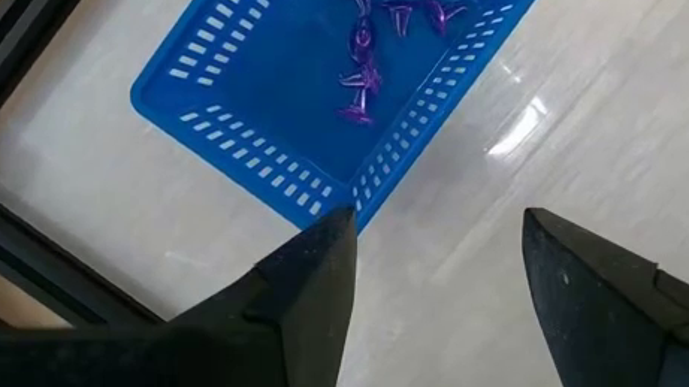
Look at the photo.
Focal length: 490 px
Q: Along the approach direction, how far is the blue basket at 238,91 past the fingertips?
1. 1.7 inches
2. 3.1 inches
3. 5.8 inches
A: 3
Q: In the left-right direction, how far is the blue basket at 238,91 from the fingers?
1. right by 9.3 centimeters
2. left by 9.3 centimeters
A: 2
